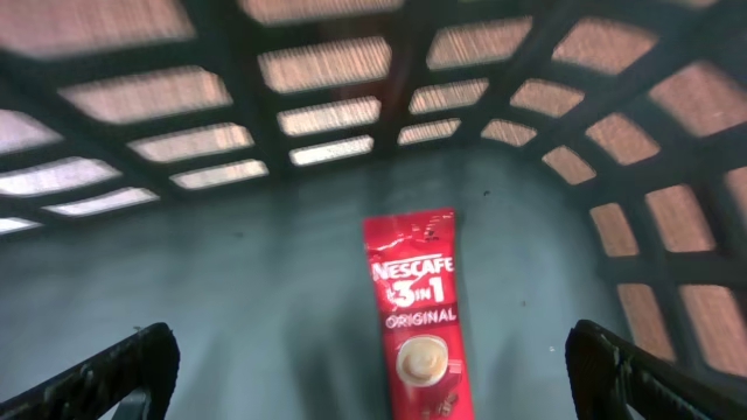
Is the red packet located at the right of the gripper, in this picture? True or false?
true

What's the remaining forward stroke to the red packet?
64 millimetres

